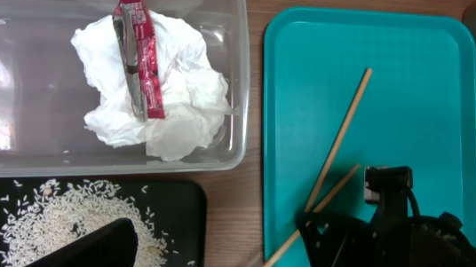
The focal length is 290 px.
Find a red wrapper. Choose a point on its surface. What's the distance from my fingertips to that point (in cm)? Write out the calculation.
Where the fingertips would meet: pixel (272, 235), depth ≈ 9.5 cm
Red wrapper: pixel (140, 44), depth ≈ 27.0 cm
Ahead = object depth - fingertip depth = 27.0 - 9.5 = 17.5 cm
Right of the fingertips ≈ -12.6 cm
Down from the fingertips ≈ -11.7 cm
Distance = sqrt(ahead^2 + right^2 + down^2) = sqrt(17.5^2 + (-12.6)^2 + (-11.7)^2) = 24.5 cm
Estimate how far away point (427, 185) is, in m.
0.404
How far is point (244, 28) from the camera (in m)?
0.280
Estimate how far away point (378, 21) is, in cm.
39.8
